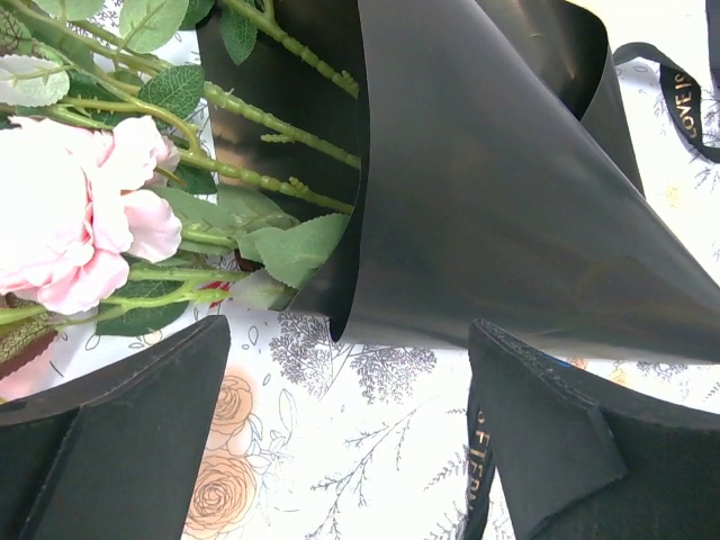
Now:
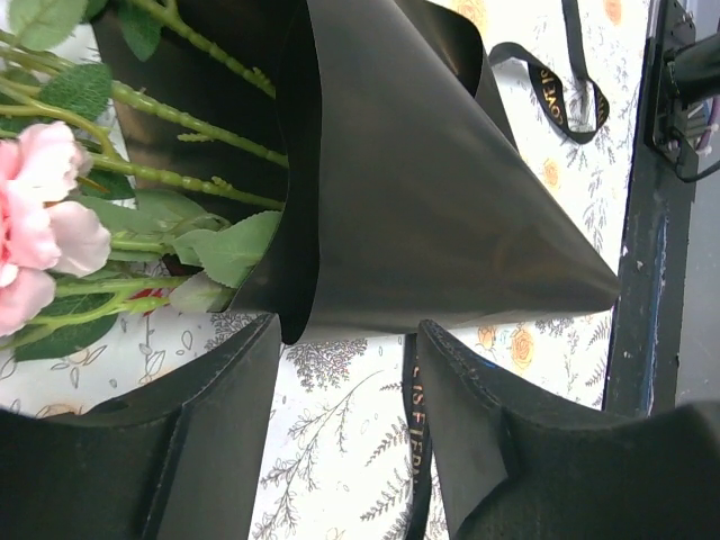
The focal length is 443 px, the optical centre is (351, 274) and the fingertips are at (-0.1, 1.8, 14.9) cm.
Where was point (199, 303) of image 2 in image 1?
[260, 299]
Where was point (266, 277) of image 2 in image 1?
[328, 281]
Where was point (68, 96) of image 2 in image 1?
[163, 95]
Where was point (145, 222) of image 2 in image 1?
[222, 216]
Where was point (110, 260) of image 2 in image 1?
[183, 250]
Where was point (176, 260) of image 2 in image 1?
[239, 254]
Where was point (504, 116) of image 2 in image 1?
[623, 124]
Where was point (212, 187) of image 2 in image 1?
[288, 187]
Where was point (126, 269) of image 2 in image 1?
[200, 260]
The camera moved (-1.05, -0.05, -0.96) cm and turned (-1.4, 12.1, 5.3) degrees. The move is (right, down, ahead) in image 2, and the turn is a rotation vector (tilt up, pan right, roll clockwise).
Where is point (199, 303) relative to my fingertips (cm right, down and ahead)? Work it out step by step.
Match in image 1: (260, 299)
Lens distortion: small
Corrected for the turn = (260, 299) rotated by (1.4, -12.1, -5.3) degrees = (159, 303)
Parallax in x = 159 - 199 = -40 px
Pixels from centre = 159 - 351 = -192 px
Depth = (focal length * move right - pixels from centre * move ahead) / parallax = (443 * (-1.05) - (-192) * (-0.96)) / (-40) = (-465.15 - 184.32) / (-40) = -649.47 / (-40) = 16.2 cm
Right of the camera = (x - centre x) * depth / focal length = (199 - 351) * 16.2 / 443 = -5.6 cm
Down from the camera = (y - centre y) * depth / focal length = (303 - 274) * 16.2 / 443 = 1.1 cm
From the fingertips = (right, down, depth) - fingertips = (-5.6, 1.1, 16.2) - (-0.1, 1.8, 14.9) = (-5.5, -0.7, 1.3) cm
Between the fingers? no
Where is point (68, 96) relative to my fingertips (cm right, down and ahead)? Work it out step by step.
Match in image 1: (163, 95)
Lens distortion: small
Corrected for the turn = (163, 95) rotated by (1.4, -12.1, -5.3) degrees = (17, 83)
Parallax in x = 17 - 68 = -51 px
Pixels from centre = 17 - 351 = -334 px
Depth = (focal length * move right - pixels from centre * move ahead) / parallax = (443 * (-1.05) - (-334) * (-0.96)) / (-51) = (-465.15 - 320.64) / (-51) = -785.79 / (-51) = 15.4 cm
Right of the camera: about -10.0 cm
Down from the camera: about -6.3 cm
From the fingertips = (right, down, depth) - fingertips = (-10.0, -6.3, 15.4) - (-0.1, 1.8, 14.9) = (-9.9, -8.1, 0.5) cm
Between the fingers? no
